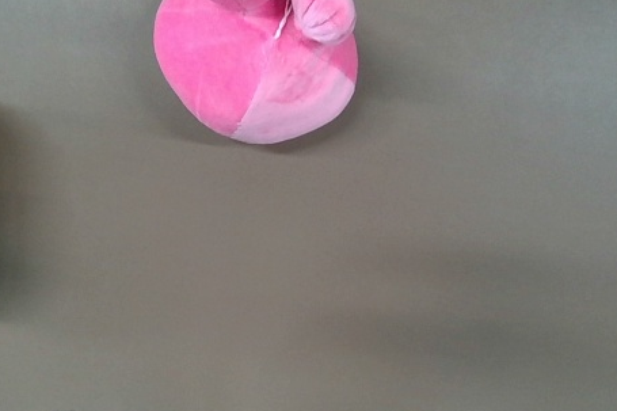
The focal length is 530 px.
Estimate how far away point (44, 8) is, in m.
0.532
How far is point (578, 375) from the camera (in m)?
0.627
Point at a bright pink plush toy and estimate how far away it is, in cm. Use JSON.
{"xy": [255, 45], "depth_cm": 39.6}
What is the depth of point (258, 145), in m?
0.564
